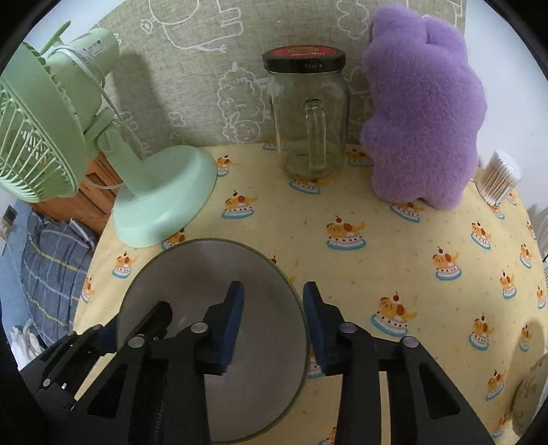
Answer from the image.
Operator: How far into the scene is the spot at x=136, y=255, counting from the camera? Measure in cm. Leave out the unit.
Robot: 21.7
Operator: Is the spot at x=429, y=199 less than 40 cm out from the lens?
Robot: yes
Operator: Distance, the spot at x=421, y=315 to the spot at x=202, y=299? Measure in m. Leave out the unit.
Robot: 0.183
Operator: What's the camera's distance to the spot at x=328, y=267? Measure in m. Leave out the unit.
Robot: 0.178
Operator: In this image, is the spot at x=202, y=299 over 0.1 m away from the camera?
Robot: yes
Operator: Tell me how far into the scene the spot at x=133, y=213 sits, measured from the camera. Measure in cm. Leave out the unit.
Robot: 22.7
